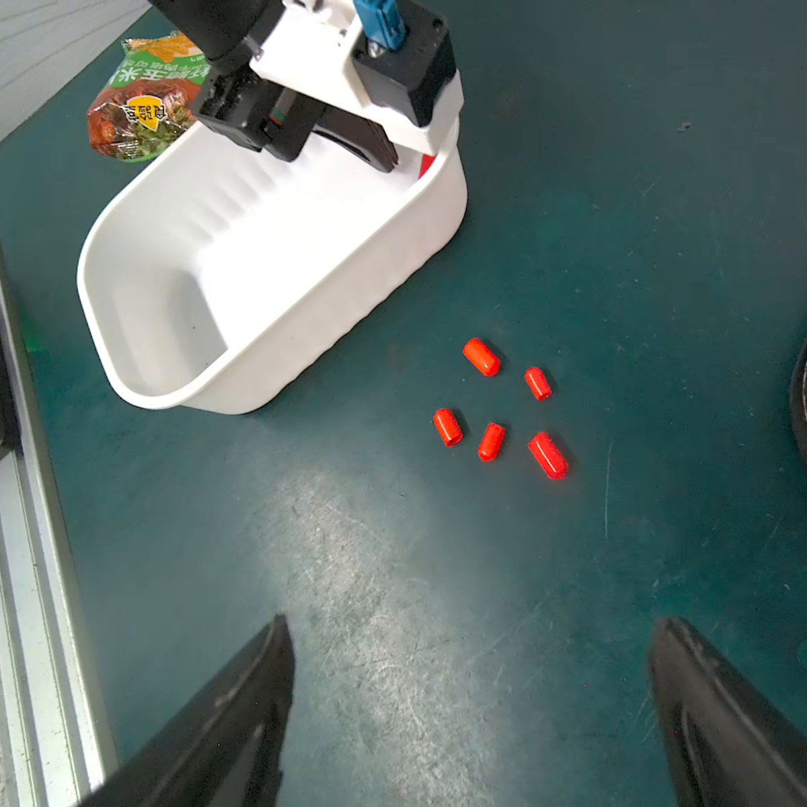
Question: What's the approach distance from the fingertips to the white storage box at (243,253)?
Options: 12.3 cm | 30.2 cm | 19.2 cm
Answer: 30.2 cm

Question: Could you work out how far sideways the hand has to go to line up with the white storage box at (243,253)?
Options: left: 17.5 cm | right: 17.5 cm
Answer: left: 17.5 cm

